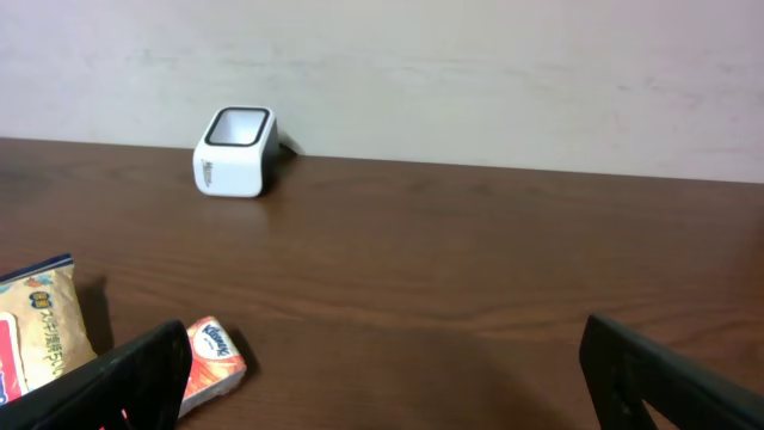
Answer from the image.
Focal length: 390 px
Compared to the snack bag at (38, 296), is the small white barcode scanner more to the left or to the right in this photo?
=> right
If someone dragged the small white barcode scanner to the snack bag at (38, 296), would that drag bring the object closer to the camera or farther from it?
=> closer
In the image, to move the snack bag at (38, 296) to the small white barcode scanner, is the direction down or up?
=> up
